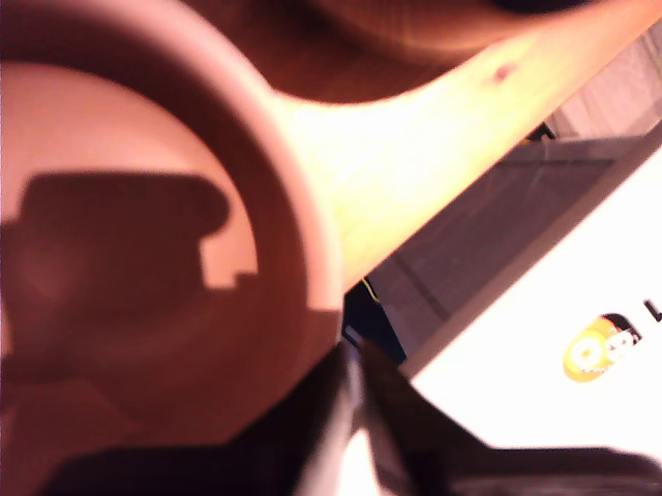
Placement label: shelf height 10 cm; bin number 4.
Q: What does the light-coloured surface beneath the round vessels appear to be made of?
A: Pale wood
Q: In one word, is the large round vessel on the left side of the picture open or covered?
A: Open
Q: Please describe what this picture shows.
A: A close view from above shows round reddish-brown vessels on a light wooden surface, with dark gripper fingers at the bottom edge and a white surface bearing a yellow logo on the right.
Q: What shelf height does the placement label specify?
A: 10 cm
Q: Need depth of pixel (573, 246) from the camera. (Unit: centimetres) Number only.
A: 26.1
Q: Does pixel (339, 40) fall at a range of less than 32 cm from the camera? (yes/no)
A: Yes
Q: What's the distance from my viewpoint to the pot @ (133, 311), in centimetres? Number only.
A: 21.3
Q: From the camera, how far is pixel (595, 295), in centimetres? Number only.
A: 26.8
